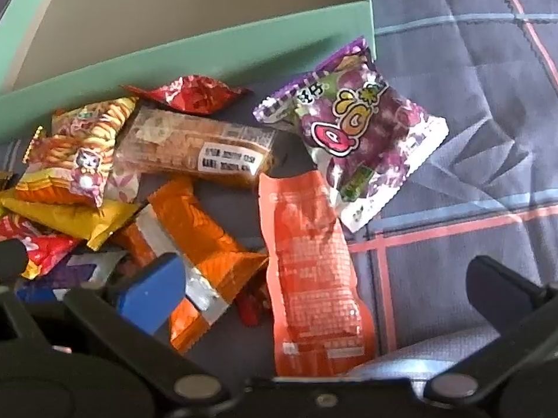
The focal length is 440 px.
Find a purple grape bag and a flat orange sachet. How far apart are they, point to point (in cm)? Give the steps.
Purple grape bag: at (356, 130), depth: about 27.5 cm
Flat orange sachet: at (314, 269), depth: about 22.9 cm
Difference across the image: about 8.1 cm
Depth difference = 27.5 - 22.9 = 4.6 cm
Straight-line distance = sqrt(difference across the image^2 + depth difference^2) = sqrt(8.1^2 + 4.6^2) = 9.3 cm
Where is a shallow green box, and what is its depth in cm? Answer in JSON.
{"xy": [167, 67], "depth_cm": 30.7}
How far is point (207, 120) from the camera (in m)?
0.285
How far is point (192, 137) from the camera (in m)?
0.278
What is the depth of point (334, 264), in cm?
23.0
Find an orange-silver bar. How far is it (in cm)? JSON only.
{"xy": [196, 241], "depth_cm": 23.3}
